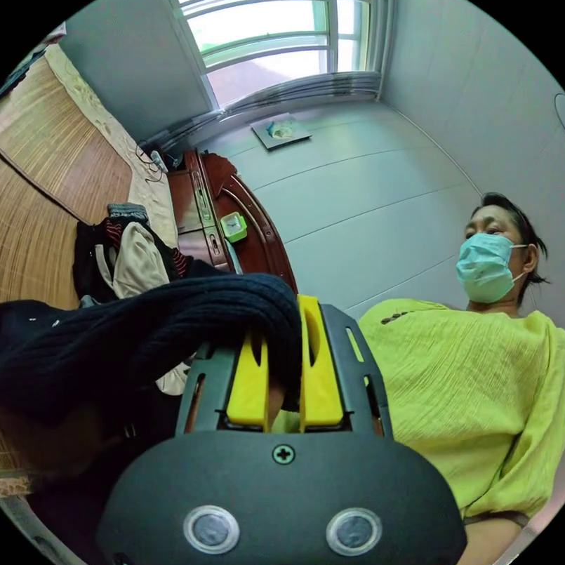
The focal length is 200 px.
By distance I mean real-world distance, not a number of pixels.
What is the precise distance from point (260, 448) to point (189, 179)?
1.878m

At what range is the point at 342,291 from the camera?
1.436 meters

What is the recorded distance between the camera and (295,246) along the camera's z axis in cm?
155.5

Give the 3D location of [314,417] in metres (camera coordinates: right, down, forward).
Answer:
(0.011, 0.046, 0.058)

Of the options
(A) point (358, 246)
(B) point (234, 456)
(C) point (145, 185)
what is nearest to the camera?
(B) point (234, 456)

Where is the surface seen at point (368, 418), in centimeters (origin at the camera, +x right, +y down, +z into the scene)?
(3.1, 4.8, 5.6)

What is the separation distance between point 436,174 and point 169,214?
2.649m

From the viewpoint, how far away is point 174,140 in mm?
1768

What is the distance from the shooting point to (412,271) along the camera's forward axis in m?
1.432

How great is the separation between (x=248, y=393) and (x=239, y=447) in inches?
0.91

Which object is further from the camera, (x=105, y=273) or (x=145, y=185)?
(x=145, y=185)

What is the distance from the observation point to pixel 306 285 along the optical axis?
4.825ft

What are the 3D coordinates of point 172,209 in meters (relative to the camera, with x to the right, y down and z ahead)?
(-0.797, -0.545, 1.272)

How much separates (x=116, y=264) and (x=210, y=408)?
0.656 meters

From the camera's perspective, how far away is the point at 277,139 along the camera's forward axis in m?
1.900

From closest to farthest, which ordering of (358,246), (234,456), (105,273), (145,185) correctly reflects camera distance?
(234,456)
(105,273)
(145,185)
(358,246)

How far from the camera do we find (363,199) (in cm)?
161.4

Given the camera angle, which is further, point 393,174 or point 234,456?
point 393,174

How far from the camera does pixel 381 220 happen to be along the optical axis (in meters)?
1.554

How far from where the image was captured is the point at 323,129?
1.904 meters

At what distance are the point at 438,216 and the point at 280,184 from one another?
1558 millimetres

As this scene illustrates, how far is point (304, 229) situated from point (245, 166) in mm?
964

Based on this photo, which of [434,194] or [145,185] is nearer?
[145,185]
